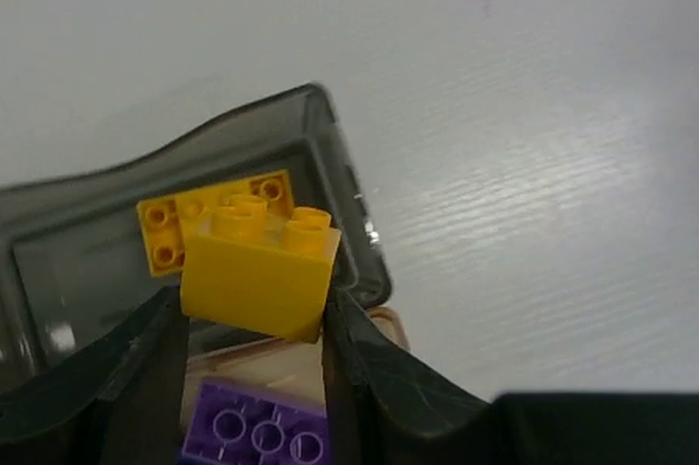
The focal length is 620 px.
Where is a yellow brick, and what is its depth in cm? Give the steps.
Pixel: (257, 273)
Edge pixels: (187, 248), (329, 280)
Apparent span = sqrt((329 - 187)^2 + (280 - 248)^2) = 146 px
Real span: about 3.1 cm
Distance from the camera = focal length * real span / apparent span = 620 * 3.1 / 146 = 13.2 cm
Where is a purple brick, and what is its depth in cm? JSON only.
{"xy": [249, 429], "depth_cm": 24.6}
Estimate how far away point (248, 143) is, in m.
0.27
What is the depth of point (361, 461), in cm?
7.2
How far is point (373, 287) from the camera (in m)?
0.21
